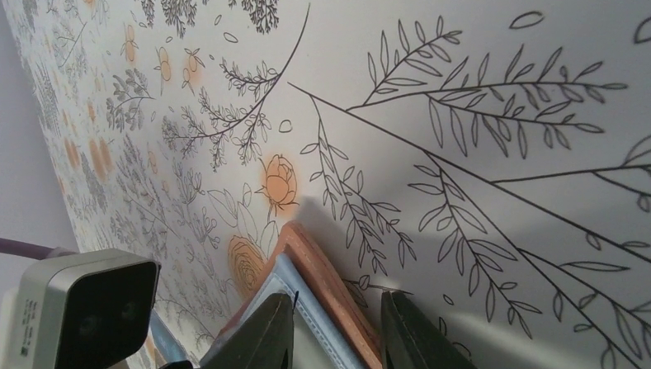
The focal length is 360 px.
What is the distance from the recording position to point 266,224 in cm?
13.4

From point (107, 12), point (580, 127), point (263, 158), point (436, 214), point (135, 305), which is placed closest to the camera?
point (580, 127)

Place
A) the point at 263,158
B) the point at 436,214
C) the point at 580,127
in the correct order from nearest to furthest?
1. the point at 580,127
2. the point at 436,214
3. the point at 263,158

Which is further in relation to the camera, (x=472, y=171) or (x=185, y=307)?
(x=185, y=307)

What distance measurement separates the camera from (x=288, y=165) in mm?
115

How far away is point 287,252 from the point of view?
4.73 inches

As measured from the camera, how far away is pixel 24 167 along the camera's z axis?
58.9cm

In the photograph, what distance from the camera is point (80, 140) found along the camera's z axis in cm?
36.6

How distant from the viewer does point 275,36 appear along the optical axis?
10.4cm

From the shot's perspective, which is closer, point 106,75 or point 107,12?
point 107,12

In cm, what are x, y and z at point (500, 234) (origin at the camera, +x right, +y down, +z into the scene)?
(3.5, 1.0, 6.9)

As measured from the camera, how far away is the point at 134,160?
24.1 centimetres

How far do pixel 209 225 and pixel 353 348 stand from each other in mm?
99

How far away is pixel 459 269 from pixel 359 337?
0.04 metres

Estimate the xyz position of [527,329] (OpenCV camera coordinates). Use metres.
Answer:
(0.041, 0.029, 0.069)

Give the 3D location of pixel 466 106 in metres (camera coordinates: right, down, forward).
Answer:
(0.027, -0.015, 0.068)

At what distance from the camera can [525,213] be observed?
0.211 feet

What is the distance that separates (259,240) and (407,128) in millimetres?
84

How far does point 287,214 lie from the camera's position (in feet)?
0.40

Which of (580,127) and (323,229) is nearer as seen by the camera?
(580,127)

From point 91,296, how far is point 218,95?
0.285 ft

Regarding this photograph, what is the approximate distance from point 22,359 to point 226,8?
13.9 centimetres

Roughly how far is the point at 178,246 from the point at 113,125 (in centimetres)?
10.9
